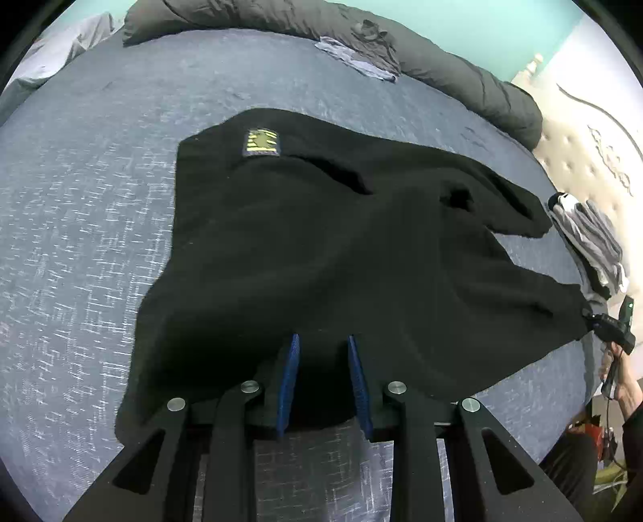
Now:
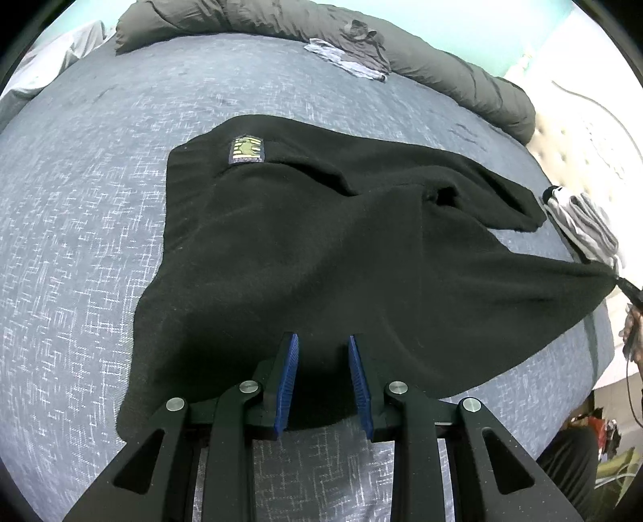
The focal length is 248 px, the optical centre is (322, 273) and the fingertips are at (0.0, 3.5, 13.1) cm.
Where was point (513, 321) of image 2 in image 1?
[520, 329]
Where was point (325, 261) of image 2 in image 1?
[338, 261]
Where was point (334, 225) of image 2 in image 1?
[349, 223]
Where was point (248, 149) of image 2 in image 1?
[264, 141]
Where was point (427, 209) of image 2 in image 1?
[439, 210]
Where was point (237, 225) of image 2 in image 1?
[250, 221]
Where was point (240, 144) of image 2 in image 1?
[255, 136]
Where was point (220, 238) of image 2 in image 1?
[232, 234]
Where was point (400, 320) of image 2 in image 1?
[416, 324]
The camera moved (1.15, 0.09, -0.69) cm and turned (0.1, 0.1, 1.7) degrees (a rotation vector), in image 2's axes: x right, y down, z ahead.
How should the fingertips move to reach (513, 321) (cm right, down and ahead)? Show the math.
Match in image 1: (520, 329)
Lens distortion: too large to triangulate
Depth by eye ≈ 24.0 cm
Right of the camera ≈ 24.0 cm
Down from the camera ≈ 6.1 cm
From the fingertips = (right, down, depth) - fingertips = (24.0, 6.1, 24.0) - (0.0, 3.5, 13.1) = (24.0, 2.6, 10.9) cm
Would the fingertips close on that exact spot? no
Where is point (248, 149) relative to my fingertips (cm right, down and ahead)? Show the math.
Match in image 1: (264, 141)
Lens distortion: too large to triangulate
Depth by eye ≈ 17.2 cm
Right of the camera ≈ -5.8 cm
Down from the camera ≈ -9.8 cm
From the fingertips = (right, down, depth) - fingertips = (-5.8, -9.8, 17.2) - (0.0, 3.5, 13.1) = (-5.8, -13.3, 4.1) cm
Would the fingertips close on that exact spot? no
